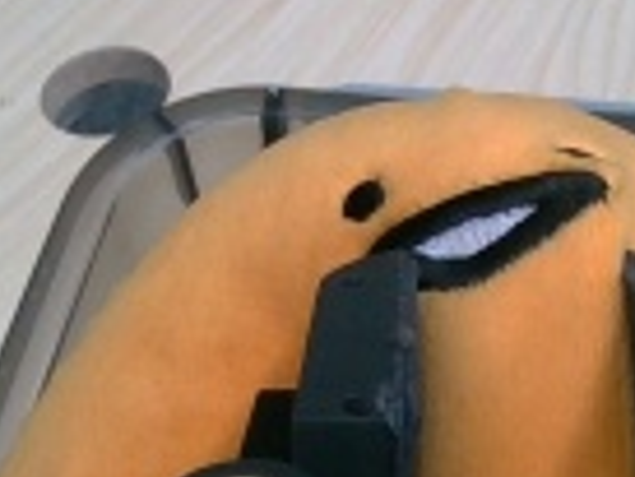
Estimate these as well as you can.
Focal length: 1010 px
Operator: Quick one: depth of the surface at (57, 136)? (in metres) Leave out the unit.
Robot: 0.391
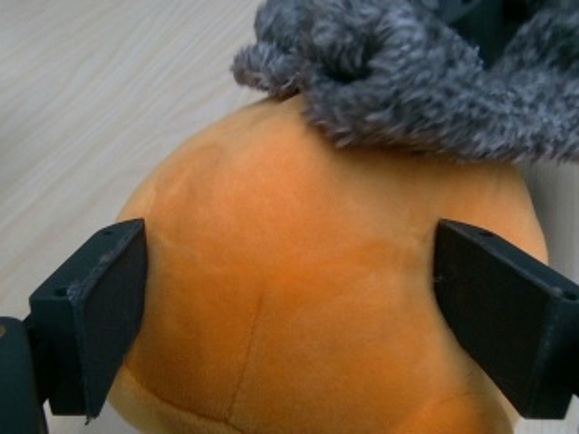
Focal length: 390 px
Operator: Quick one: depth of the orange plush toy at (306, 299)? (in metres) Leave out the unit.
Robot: 0.081
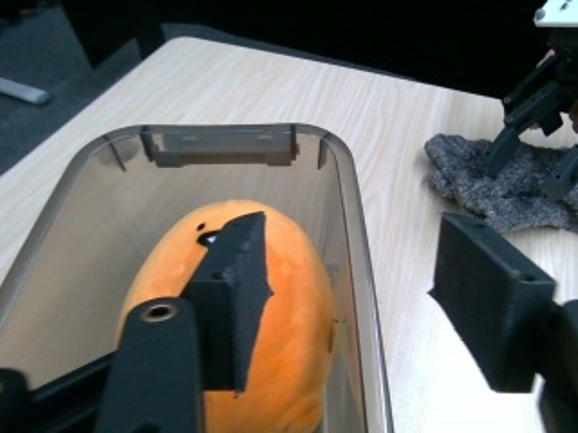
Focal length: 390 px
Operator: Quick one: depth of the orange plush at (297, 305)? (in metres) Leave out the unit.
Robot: 0.210
